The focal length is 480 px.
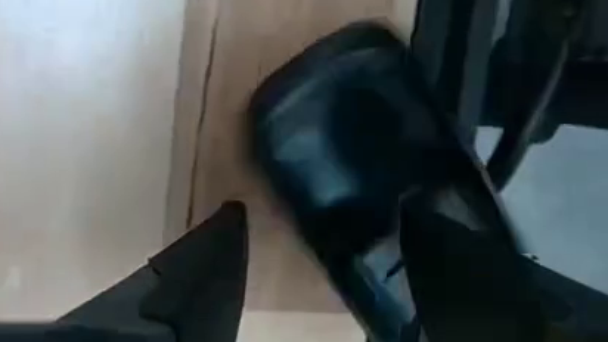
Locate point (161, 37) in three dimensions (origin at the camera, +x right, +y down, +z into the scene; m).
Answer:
(-0.042, -0.039, 0.137)

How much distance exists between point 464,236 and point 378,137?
0.111 ft

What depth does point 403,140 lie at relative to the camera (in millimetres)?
113

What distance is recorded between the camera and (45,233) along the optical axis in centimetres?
13.6

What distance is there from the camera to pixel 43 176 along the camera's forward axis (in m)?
0.133

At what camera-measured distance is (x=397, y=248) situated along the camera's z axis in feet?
0.380

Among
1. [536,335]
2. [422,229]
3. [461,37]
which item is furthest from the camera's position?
[461,37]

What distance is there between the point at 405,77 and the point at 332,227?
0.128ft

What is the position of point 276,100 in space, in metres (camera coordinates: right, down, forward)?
(-0.006, -0.016, 0.110)

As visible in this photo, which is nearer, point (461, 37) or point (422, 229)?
point (422, 229)

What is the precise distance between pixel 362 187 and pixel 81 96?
0.084 m

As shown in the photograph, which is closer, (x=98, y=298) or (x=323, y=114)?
(x=98, y=298)

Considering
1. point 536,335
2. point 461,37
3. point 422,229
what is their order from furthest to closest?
point 461,37, point 422,229, point 536,335

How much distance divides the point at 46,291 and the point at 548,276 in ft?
0.428

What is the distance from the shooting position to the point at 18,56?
12.7 cm

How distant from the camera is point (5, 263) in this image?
0.438 feet

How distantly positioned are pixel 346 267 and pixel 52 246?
0.086 meters

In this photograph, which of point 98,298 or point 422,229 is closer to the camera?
point 98,298

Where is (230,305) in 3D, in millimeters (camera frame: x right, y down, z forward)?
(-13, 24, 88)

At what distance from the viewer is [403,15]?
13.2cm

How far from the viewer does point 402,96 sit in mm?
111

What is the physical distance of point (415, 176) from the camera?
114mm

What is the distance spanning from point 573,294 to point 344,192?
0.179ft
